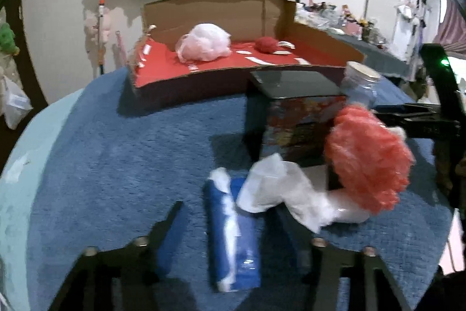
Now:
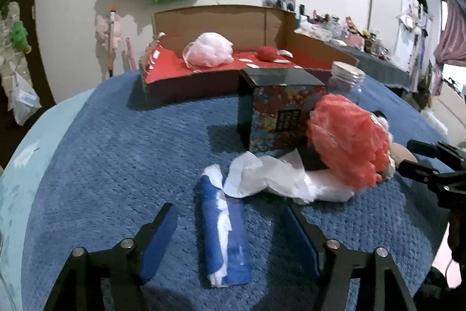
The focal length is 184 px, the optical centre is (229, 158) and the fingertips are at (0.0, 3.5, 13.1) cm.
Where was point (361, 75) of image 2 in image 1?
[377, 79]
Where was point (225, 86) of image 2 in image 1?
[227, 86]
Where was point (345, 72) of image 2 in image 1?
[360, 74]
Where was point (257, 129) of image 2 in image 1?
[269, 145]
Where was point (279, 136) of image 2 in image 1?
[292, 150]
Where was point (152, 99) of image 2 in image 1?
[145, 103]
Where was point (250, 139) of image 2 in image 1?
[260, 155]
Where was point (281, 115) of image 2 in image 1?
[297, 128]
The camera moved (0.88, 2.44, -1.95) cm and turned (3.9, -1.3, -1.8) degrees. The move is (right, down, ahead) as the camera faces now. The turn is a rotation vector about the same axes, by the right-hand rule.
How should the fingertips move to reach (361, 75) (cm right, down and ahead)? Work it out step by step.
In image 1: (377, 79)
Lens distortion: noticeable, but triangulation still works here
Corrected for the turn = (377, 79) rotated by (-3.9, 1.3, 1.8) degrees = (382, 97)
Shift in y = 97 - 75 = 22 px
Pixels from centre = 97 - 158 = -61 px
Depth = (focal length * move down - pixels from centre * move ahead) / shift = (184 * 2.44 - (-61) * (-1.95)) / 22 = (448.96 - 118.95) / 22 = 330.01 / 22 = 15.0 cm
Right of the camera ~ 14.9 cm
Down from the camera ~ -9.4 cm
Offset = (right, down, depth) - fingertips = (14.9, -9.4, 15.0) - (0.0, 3.5, 13.1) = (14.9, -12.9, 1.9) cm
Would closing now pinch that exact spot? no
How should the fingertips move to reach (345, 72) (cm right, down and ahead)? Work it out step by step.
In image 1: (360, 74)
Lens distortion: too large to triangulate
Estimated depth ~ 14.6 cm
Right of the camera ~ 12.1 cm
Down from the camera ~ -9.0 cm
Offset = (right, down, depth) - fingertips = (12.1, -9.0, 14.6) - (0.0, 3.5, 13.1) = (12.1, -12.5, 1.5) cm
Would closing now pinch that exact spot? no
